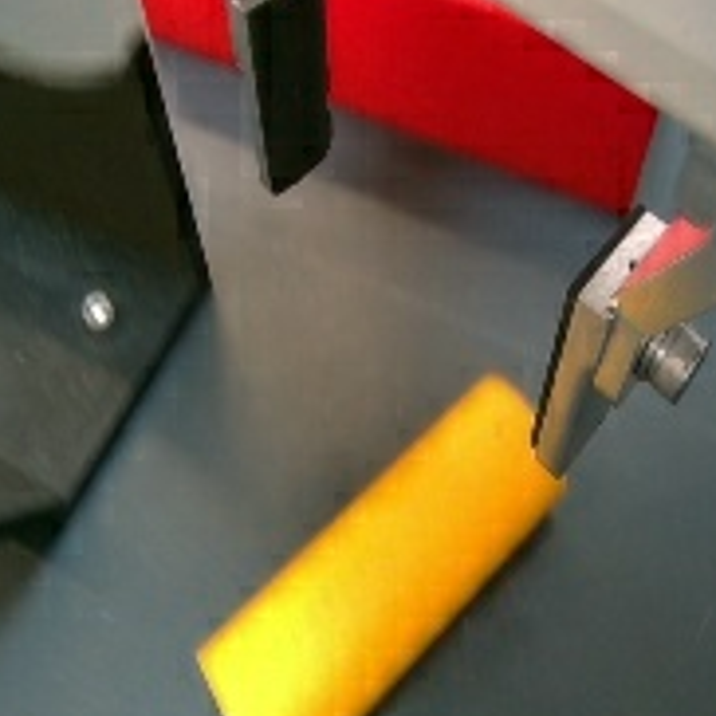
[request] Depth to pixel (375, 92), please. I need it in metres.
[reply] 0.258 metres
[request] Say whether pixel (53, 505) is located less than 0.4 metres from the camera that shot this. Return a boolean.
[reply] True
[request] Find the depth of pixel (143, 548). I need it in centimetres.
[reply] 18.2 centimetres
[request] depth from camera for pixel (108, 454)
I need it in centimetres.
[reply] 19.7 centimetres
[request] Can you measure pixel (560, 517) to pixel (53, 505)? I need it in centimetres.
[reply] 14.8 centimetres
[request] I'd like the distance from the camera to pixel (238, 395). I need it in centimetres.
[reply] 20.5 centimetres
